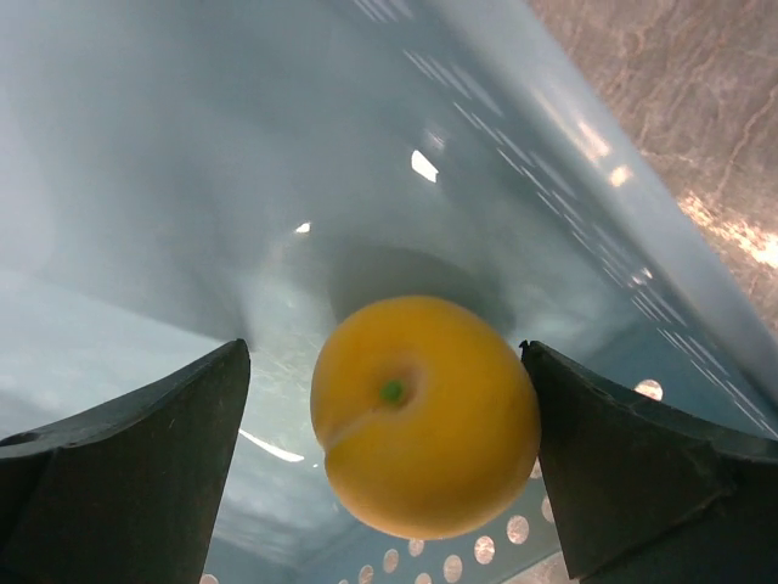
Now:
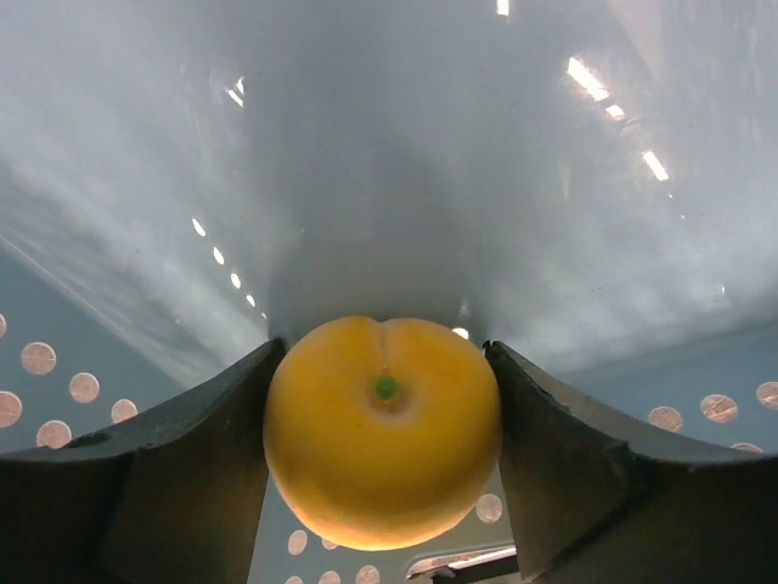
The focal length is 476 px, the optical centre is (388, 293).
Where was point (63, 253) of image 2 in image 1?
hidden
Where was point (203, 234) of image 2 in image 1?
hidden
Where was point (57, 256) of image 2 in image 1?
hidden
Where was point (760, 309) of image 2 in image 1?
[616, 320]
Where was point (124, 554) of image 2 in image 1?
on the gripper
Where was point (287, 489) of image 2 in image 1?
moved
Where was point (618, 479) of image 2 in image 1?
on the gripper
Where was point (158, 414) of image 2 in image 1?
on the gripper
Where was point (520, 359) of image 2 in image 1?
on the gripper
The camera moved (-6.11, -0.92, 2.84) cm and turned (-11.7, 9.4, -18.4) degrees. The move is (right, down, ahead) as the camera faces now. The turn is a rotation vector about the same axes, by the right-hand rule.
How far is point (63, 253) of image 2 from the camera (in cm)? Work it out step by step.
Match in image 1: hidden, so can't triangulate
Depth ~ 13.1 cm
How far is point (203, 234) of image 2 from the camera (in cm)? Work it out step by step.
Match in image 1: hidden, so can't triangulate
Depth ~ 12.6 cm
